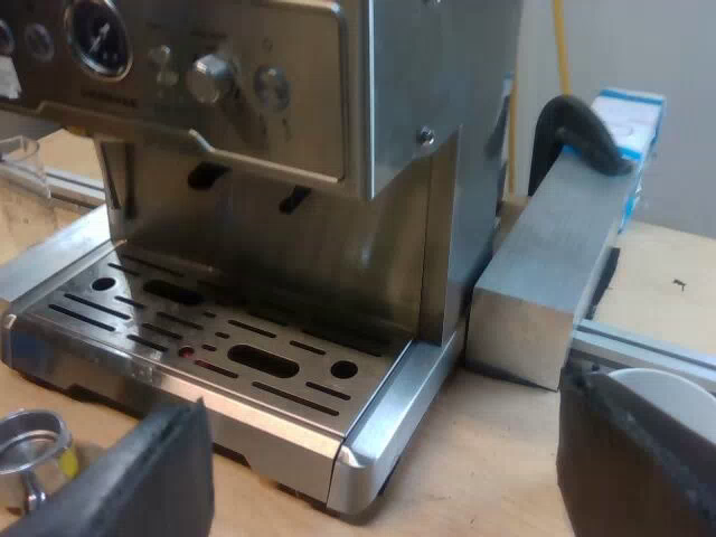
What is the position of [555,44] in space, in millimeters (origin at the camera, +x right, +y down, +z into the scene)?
(279, -354, 1029)

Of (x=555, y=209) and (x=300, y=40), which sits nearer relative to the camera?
(x=300, y=40)

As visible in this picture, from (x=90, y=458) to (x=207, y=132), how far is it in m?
0.266

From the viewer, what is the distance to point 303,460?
429mm

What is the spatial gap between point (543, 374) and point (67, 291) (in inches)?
14.93

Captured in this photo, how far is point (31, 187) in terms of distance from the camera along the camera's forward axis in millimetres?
634

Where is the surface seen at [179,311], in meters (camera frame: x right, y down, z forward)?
(-0.146, 0.024, 0.528)

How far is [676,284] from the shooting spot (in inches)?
25.78

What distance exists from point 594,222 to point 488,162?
0.507 ft

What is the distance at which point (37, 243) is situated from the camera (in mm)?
666

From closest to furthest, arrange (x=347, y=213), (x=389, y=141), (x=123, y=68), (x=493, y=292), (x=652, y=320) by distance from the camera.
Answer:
(x=389, y=141)
(x=123, y=68)
(x=347, y=213)
(x=493, y=292)
(x=652, y=320)

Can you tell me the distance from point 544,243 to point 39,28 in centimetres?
39.4

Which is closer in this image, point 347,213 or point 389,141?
point 389,141

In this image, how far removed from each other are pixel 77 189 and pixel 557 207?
50.4cm

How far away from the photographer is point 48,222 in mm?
665

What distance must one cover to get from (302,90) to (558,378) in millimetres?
322

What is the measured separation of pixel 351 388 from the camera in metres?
0.460

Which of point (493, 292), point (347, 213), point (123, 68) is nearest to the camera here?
point (123, 68)

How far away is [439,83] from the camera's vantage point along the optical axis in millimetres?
369

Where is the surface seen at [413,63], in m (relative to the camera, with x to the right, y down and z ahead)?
(0.022, -0.105, 0.331)

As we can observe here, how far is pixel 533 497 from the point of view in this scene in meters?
0.458

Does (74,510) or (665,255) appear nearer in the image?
(74,510)

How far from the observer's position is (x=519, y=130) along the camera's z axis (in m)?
1.119
